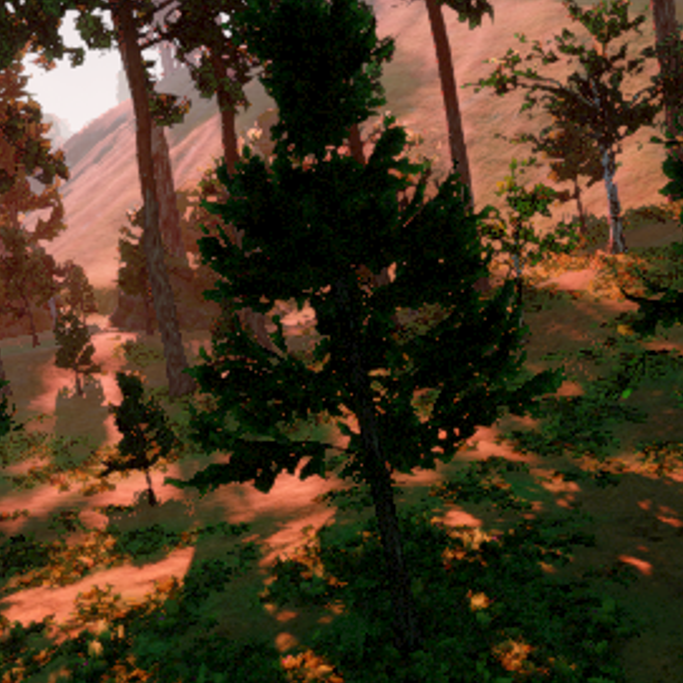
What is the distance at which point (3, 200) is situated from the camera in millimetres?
51049

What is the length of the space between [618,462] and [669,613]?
6633mm

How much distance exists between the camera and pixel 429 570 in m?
13.3

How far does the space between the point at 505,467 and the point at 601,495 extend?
255 centimetres

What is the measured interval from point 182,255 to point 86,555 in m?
30.2

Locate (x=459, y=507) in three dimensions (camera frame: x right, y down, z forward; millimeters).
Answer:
(2288, 3350, 16100)

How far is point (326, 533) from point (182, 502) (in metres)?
6.09

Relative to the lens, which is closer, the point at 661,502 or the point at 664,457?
the point at 661,502

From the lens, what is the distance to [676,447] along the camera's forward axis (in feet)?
58.3

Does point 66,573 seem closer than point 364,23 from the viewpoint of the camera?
No

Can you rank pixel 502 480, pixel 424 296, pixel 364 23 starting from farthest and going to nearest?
pixel 502 480, pixel 424 296, pixel 364 23

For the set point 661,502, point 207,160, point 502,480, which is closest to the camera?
point 661,502

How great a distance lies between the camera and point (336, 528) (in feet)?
52.6

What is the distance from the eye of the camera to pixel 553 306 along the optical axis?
2861 cm

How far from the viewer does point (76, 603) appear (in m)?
14.7

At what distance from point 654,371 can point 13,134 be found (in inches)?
996

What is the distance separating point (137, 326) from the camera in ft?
137

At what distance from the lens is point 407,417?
12.5m

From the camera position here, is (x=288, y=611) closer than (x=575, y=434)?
Yes

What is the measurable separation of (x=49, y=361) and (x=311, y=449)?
2761cm

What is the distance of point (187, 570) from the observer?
15261 millimetres

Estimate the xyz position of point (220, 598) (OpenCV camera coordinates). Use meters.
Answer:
(-2.17, 4.57, 13.91)

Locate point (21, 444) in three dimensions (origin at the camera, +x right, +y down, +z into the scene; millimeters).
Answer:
(-11643, 3802, 28188)
